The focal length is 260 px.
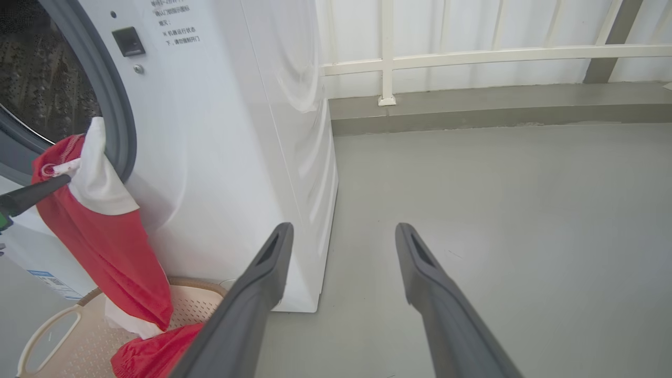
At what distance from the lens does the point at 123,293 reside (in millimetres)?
374

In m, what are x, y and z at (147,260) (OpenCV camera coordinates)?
(-0.253, 0.071, 0.349)

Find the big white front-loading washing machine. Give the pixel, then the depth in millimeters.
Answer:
(225, 130), 263 millimeters

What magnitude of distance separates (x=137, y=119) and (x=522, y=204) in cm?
81.1

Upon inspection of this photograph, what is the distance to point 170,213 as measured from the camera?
1.174 feet

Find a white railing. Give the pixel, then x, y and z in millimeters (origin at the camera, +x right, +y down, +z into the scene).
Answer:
(472, 58), at (541, -581, 977)

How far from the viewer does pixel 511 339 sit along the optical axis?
0.425 metres

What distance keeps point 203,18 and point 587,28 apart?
141.2 cm

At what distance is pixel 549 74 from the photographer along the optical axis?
3.503ft

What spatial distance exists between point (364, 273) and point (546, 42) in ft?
3.654

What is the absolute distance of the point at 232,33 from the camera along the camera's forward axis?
0.224 m

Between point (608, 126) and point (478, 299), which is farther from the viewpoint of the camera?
point (608, 126)

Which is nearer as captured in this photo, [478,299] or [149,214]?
[149,214]

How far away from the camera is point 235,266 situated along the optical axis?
1.378ft

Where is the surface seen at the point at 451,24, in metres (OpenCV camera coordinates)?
(0.460, -0.713, 0.974)

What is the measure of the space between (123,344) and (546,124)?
1.426 m

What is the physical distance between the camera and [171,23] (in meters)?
0.204

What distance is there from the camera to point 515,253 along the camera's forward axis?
0.554 m

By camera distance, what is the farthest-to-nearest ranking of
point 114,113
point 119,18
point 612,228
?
point 612,228 → point 114,113 → point 119,18
